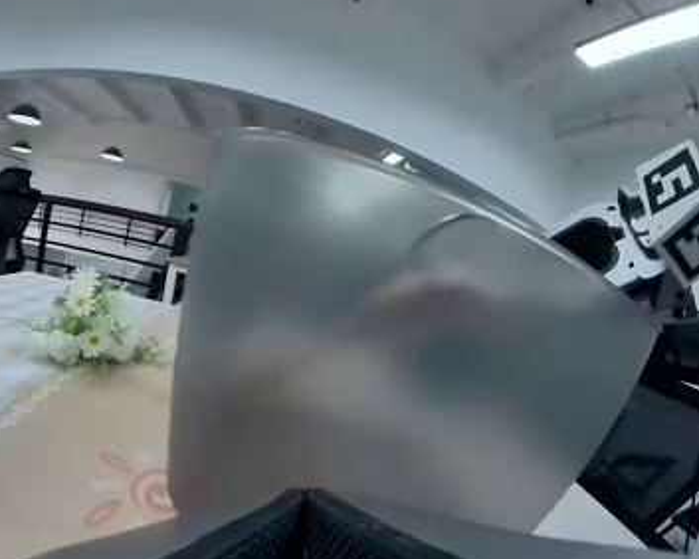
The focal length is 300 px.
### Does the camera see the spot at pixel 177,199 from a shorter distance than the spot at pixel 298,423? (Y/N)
N

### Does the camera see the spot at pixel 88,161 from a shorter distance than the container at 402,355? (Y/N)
N

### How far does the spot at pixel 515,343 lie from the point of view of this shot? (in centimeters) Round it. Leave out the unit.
16

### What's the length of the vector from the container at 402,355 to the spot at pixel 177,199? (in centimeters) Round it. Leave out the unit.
456

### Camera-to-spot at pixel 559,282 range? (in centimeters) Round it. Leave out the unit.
16

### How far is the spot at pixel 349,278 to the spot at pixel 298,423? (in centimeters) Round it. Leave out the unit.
8

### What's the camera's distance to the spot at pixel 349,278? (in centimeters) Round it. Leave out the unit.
14

